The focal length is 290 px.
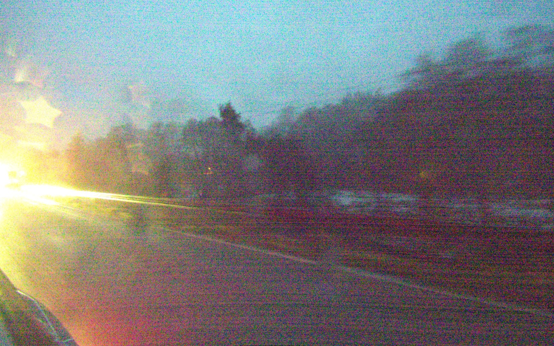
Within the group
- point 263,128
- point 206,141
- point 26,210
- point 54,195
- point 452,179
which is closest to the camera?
point 26,210

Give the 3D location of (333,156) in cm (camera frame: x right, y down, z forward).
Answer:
(914, -232, 4337)

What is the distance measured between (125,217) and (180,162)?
71.0 metres

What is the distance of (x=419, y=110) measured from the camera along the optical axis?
63.2 feet

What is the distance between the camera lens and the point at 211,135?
66747mm

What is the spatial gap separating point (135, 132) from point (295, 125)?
50286mm

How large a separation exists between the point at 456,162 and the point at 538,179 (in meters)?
7.62

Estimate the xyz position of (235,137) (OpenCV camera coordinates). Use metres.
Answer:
(-8.97, -7.91, 68.65)

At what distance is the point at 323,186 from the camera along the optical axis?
3433cm

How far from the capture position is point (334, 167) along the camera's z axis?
35542 mm

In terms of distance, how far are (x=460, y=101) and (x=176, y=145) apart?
72.5 metres

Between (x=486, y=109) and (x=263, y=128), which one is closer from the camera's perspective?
(x=486, y=109)

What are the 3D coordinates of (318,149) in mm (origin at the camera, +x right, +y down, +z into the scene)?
(6997, -3332, 43601)

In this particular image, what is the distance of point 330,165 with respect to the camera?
36.8 m

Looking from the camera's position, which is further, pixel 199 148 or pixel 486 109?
pixel 199 148

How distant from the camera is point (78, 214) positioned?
41.5 feet

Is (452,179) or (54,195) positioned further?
(54,195)

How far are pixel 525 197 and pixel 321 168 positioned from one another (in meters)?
20.3

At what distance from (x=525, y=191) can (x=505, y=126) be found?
6.46 m

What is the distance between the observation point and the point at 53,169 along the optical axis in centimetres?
6256

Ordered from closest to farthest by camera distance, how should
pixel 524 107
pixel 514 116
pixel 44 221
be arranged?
pixel 44 221
pixel 524 107
pixel 514 116

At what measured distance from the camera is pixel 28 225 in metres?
9.70

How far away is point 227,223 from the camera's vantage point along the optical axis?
4239cm
